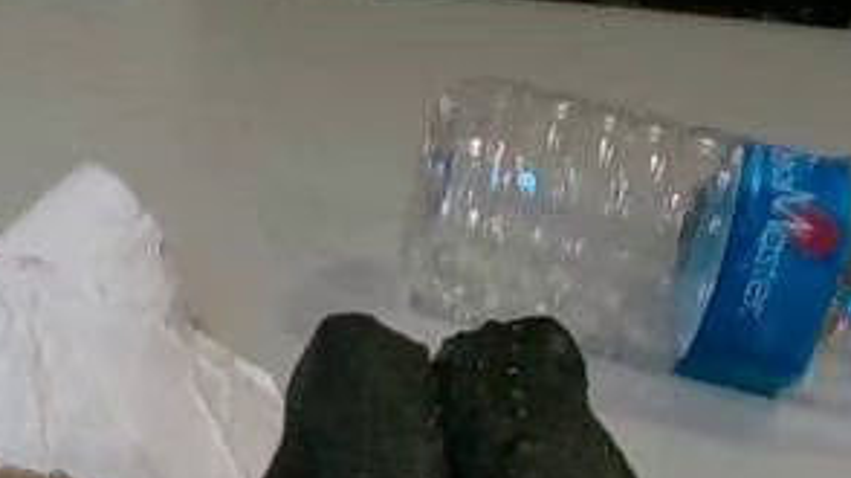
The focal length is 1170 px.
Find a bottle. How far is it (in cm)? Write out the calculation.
Position in the image: (713, 256)
Edge pixels: (773, 393), (822, 158)
Apparent size = √((822 - 773)² + (393 - 158)²) = 240 px
Real size ≈ 4.8 cm
Depth = focal length × real size / apparent size = 1170 × 4.8 / 240 = 23.4 cm
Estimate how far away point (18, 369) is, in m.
0.174
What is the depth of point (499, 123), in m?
0.245
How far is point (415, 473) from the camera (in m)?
0.074
